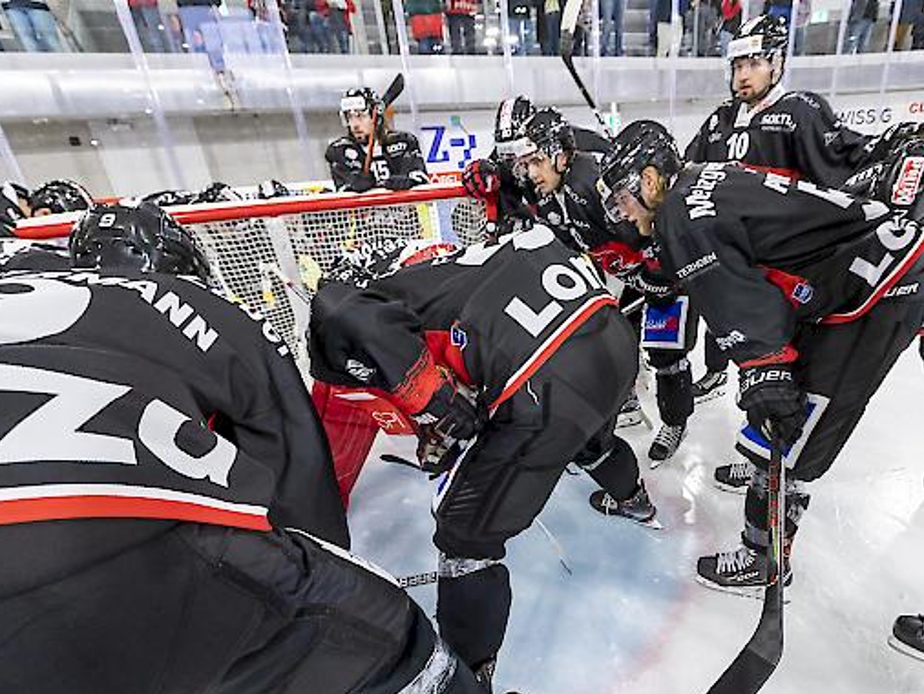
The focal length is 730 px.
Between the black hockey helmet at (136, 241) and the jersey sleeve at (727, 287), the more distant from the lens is the jersey sleeve.
